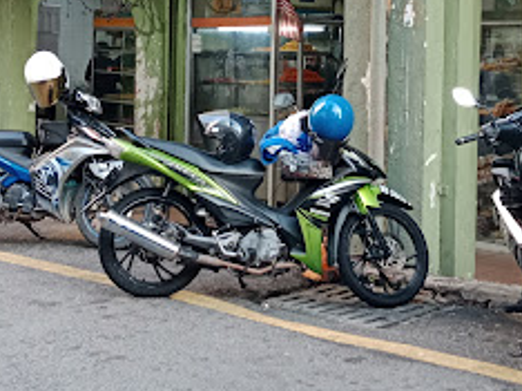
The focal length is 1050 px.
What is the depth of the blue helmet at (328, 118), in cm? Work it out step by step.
Edge pixels: (331, 93), (331, 142)
True size: about 30.8 cm
Size in pixels = 142 - 93 = 49 px
Distance = focal length * true size / size in pixels = 1050 * 30.8 / 49 = 660.0 cm
